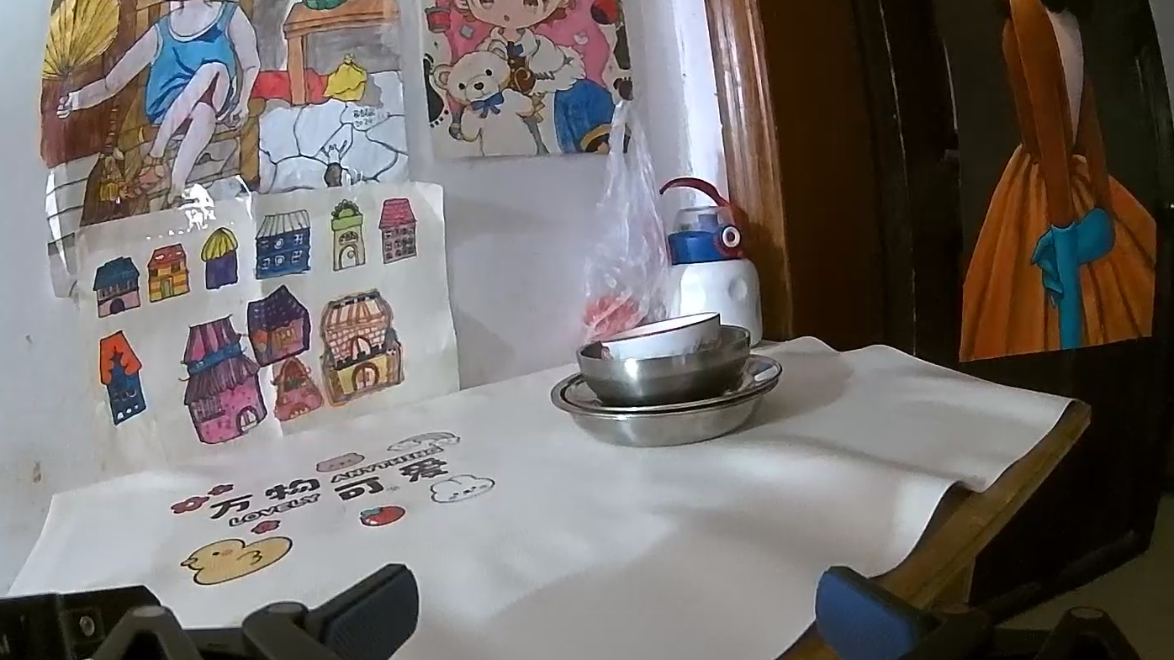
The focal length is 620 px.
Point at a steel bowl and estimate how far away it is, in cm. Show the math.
Position in the image: (658, 380)
Endpoints: (584, 379), (748, 358)
Size in the image = √((748 - 584)² + (379 - 358)²) = 165 px
Physical size ≈ 11.7 cm
Distance = focal length × physical size / size in the image = 620 × 11.7 / 165 = 44.0 cm
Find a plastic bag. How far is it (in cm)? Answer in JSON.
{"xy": [631, 259], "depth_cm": 63.4}
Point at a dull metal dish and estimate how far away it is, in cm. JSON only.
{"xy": [686, 422], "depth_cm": 41.1}
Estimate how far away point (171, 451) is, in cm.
48.7
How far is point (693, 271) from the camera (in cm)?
65.2
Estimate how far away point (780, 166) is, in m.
0.68
